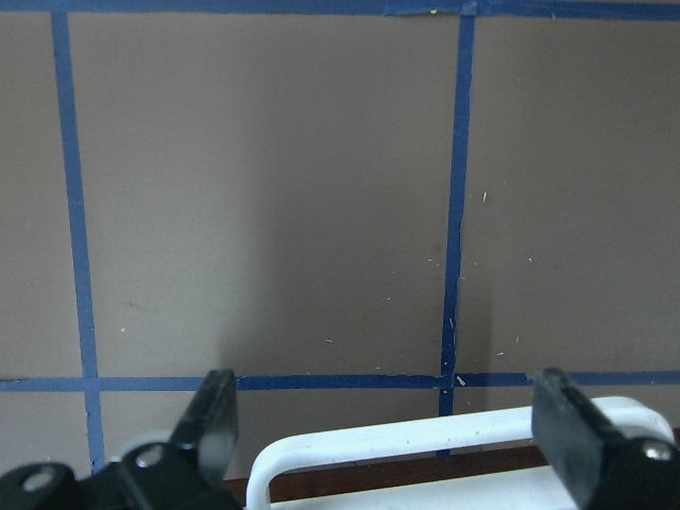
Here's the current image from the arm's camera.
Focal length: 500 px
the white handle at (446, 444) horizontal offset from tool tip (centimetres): right by 2.5
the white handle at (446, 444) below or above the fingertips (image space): below
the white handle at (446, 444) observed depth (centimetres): 18.6
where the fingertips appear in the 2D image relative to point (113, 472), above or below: above
